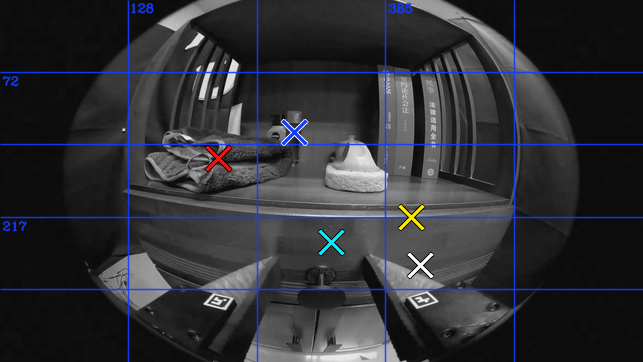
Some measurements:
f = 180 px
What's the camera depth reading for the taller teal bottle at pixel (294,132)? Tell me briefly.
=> Approximately 38.7 cm.
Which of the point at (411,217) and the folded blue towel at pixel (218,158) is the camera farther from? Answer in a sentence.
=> The folded blue towel at pixel (218,158) is the farther one.
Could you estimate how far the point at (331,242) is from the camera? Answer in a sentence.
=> Its depth is about 12.9 cm.
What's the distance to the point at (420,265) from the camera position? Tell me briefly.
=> Approximately 13.4 cm.
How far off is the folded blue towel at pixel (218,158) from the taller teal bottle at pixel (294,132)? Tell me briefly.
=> 25.1 cm or so.
